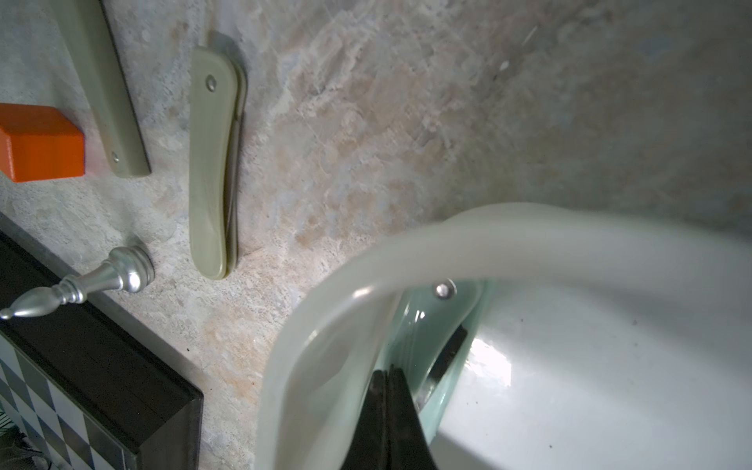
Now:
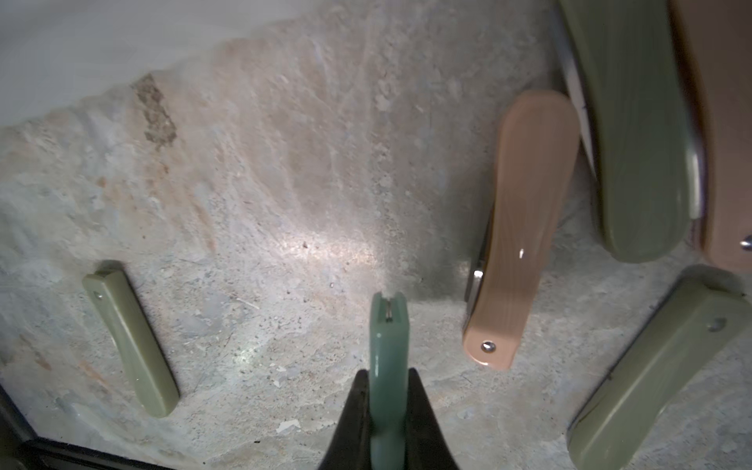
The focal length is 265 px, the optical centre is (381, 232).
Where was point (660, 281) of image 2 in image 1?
out of view
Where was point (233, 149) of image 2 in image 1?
out of view
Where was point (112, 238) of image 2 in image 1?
out of view
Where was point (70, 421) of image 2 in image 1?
out of view
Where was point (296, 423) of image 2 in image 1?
out of view
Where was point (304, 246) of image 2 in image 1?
out of view
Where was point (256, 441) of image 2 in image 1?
out of view
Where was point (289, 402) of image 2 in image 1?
out of view
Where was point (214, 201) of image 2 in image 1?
out of view
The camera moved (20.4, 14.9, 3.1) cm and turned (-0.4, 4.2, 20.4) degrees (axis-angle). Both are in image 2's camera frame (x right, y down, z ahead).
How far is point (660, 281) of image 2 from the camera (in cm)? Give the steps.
Match in image 1: out of view, so can't triangulate
Depth by eye ≈ 10.0 cm
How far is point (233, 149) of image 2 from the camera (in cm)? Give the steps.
Match in image 1: out of view, so can't triangulate
Depth by eye ≈ 10.3 cm
